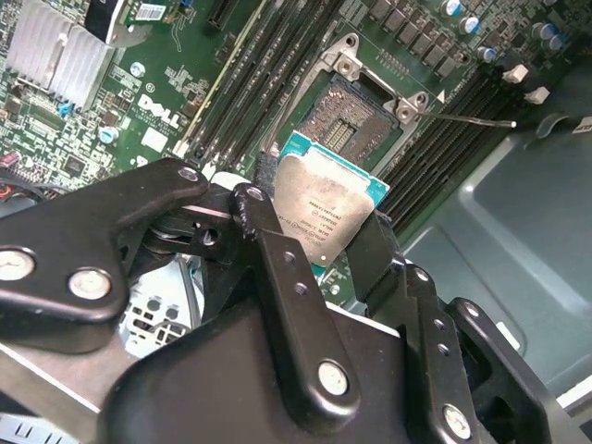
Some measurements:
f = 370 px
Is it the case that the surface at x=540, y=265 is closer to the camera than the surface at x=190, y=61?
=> yes
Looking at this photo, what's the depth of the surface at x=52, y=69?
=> 20.5 centimeters
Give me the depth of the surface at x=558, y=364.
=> 14.5 centimeters
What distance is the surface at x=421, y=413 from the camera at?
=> 6.7 centimeters
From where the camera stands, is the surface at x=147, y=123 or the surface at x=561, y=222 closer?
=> the surface at x=561, y=222
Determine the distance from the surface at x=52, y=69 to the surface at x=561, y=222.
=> 28.6 centimeters
